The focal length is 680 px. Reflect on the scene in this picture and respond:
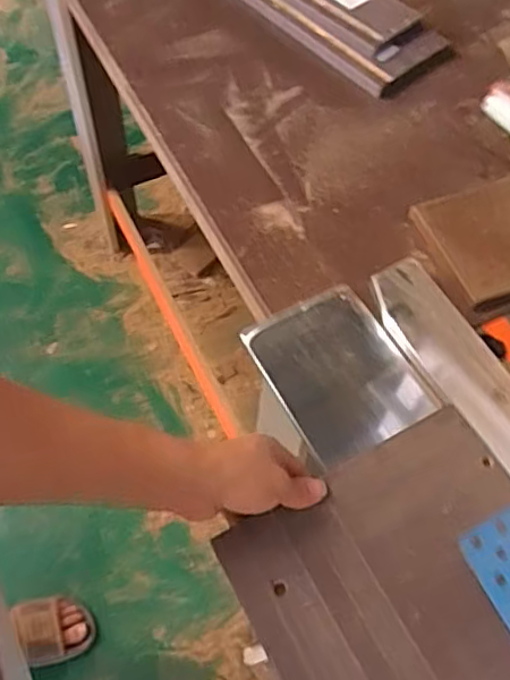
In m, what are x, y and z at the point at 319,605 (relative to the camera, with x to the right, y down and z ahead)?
(0.052, 0.214, 0.570)

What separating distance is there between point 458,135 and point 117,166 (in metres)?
0.965

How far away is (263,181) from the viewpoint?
811mm

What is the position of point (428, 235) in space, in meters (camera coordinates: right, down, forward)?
(0.199, -0.121, 0.777)

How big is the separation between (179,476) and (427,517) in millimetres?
224

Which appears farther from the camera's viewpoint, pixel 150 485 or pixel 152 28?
pixel 152 28

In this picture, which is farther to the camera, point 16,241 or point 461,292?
point 16,241

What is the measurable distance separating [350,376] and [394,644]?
244mm

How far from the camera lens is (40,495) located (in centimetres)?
49.4

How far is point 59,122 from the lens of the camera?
75.78 inches

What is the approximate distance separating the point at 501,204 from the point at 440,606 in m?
0.461

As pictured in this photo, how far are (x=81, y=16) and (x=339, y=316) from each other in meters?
0.629

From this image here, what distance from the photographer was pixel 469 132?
2.842 ft

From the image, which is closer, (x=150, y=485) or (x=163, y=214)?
(x=150, y=485)

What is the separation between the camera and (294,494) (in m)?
0.597

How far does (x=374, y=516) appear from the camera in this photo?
60.3 cm

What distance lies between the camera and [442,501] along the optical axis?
1.981 feet

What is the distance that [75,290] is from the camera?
1.706m

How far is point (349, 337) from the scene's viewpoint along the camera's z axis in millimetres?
705

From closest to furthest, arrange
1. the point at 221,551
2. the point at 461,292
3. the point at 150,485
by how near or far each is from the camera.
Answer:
the point at 150,485 → the point at 221,551 → the point at 461,292

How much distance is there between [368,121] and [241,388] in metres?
0.853

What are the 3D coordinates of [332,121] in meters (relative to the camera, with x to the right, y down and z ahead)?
(0.101, -0.285, 0.871)

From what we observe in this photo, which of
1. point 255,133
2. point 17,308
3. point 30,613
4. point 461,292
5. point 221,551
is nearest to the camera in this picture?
point 221,551
